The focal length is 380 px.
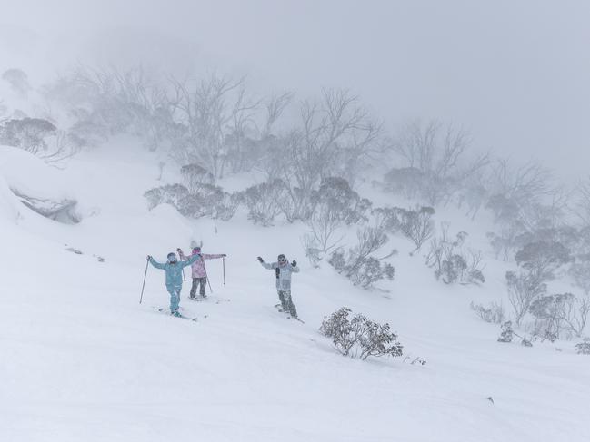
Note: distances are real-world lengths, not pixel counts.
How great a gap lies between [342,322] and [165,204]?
55.3 feet

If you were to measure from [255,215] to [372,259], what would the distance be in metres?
9.72

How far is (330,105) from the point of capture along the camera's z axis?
3838cm

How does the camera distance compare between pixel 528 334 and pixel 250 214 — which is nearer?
pixel 528 334

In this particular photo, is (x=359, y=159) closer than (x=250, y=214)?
No

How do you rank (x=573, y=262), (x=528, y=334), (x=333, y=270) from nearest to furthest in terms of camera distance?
(x=528, y=334) < (x=333, y=270) < (x=573, y=262)

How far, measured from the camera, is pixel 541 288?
23.2 metres

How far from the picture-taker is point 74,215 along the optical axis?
17016 mm

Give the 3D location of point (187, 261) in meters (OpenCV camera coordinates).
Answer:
(-2.28, 0.87, 8.03)

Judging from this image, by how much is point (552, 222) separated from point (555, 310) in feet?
88.6

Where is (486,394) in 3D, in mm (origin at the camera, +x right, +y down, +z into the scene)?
(3110, 2815, 6117)

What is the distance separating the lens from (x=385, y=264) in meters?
22.2

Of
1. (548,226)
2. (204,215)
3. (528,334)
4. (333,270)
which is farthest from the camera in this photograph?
(548,226)

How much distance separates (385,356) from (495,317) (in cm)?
1433

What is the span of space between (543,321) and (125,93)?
140 ft

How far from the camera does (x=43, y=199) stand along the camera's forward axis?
15.7 metres

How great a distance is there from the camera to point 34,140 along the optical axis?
25.0 metres

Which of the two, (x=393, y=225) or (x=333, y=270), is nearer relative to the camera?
(x=333, y=270)

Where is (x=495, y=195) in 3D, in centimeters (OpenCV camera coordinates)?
(2286, -291, 4312)

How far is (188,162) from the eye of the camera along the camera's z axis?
35750mm

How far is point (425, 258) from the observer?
2616 cm

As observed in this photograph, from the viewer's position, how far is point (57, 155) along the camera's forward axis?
2880 centimetres

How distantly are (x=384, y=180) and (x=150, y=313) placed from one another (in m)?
40.5
